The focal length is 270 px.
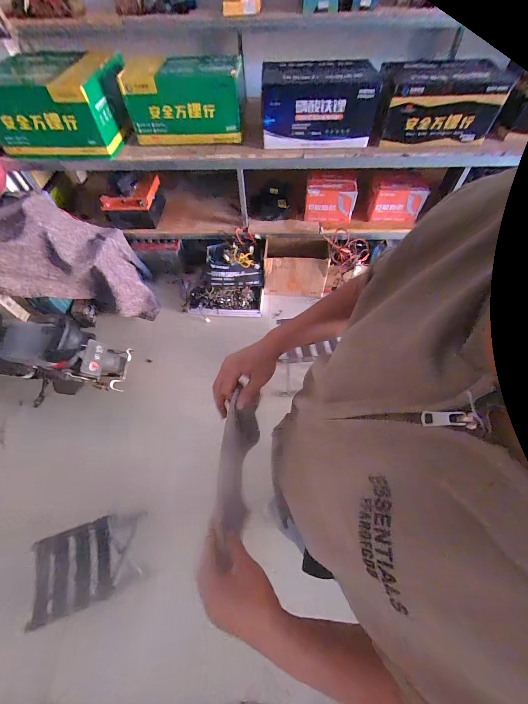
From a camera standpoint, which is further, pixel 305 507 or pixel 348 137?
pixel 348 137

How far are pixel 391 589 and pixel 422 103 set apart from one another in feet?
5.300

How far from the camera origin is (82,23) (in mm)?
1205

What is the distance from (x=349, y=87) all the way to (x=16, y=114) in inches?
58.27

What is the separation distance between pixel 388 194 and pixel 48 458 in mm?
2663

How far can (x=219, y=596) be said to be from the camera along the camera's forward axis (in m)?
0.327

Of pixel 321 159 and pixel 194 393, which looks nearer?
pixel 321 159

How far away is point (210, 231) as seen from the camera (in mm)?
1873

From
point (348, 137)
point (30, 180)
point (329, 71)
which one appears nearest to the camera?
point (329, 71)

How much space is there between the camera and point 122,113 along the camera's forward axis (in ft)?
4.280

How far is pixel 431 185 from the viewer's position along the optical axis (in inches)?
57.82

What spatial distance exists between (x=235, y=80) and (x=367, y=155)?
0.706m

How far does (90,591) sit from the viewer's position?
95.6 cm

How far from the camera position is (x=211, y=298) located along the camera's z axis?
1.894m

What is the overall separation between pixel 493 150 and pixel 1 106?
7.295 ft

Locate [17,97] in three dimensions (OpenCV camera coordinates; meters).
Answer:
(-1.059, -1.097, 1.149)

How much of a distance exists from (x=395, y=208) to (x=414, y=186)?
5.31 inches

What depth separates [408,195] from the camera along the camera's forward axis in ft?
5.000

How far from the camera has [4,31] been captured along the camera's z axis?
1.224m

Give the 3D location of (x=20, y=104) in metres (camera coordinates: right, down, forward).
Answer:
(-1.070, -1.090, 1.175)

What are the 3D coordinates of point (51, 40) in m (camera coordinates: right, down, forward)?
(-1.015, -1.487, 1.273)

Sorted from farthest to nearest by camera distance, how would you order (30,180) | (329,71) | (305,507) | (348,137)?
(30,180), (348,137), (329,71), (305,507)
